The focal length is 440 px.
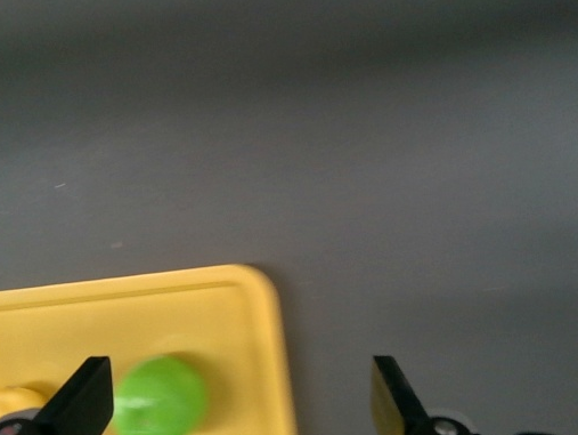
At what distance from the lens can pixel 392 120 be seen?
0.39 meters

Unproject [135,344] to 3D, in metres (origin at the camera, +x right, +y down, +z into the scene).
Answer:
(-0.146, 0.120, 0.408)

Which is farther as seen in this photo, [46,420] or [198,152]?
[198,152]

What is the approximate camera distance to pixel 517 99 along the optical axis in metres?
0.39

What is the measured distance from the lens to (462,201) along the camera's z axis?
1.286 ft

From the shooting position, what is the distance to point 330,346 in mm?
403

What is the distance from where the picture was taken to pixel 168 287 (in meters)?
0.38

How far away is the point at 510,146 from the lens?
388 millimetres

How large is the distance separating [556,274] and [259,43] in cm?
32.8

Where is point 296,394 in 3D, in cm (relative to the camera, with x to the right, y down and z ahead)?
(0.7, 16.3, 40.6)

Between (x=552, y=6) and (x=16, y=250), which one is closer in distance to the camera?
(x=552, y=6)

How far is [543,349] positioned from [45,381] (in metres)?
0.46

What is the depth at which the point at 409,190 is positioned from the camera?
393 millimetres

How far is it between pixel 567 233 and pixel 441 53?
188 millimetres

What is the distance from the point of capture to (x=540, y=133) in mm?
387

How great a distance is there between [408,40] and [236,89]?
0.510ft

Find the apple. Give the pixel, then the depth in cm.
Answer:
[160, 402], 34.0 cm

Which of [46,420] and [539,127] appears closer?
[46,420]
